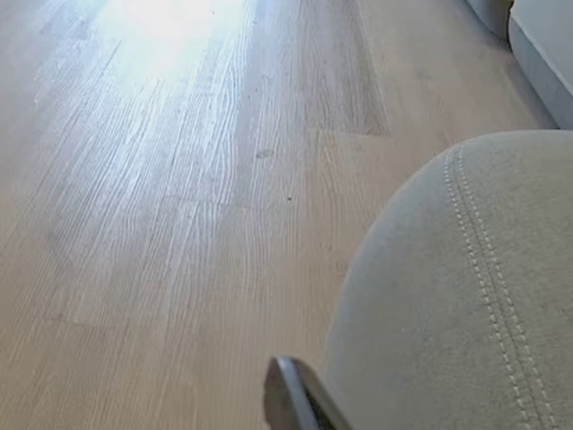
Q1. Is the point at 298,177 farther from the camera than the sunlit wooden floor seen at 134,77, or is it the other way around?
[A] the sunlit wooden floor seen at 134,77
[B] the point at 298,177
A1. [A]

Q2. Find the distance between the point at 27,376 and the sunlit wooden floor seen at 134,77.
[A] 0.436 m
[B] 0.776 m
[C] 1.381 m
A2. [B]

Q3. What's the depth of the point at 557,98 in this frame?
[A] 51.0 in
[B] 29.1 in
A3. [A]

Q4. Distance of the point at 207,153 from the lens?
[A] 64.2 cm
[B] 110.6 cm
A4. [B]

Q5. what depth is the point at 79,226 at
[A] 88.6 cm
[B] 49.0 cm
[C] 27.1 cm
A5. [A]

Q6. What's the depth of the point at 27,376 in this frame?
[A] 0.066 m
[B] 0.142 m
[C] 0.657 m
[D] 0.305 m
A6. [C]

